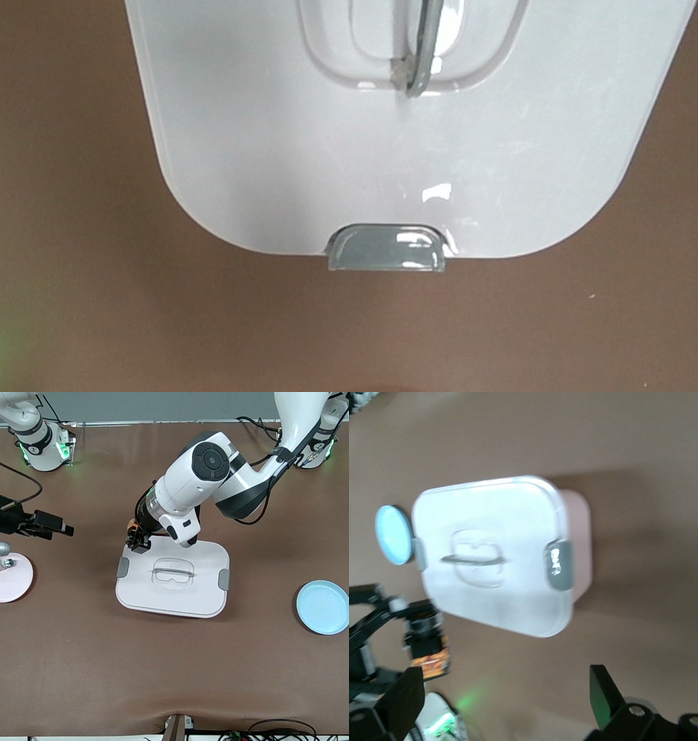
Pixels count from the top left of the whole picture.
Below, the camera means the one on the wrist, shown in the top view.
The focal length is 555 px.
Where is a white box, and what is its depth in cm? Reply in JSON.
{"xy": [283, 122], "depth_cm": 25.7}
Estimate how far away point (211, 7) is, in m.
0.227
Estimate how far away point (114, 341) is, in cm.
56.8
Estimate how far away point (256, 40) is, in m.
0.235
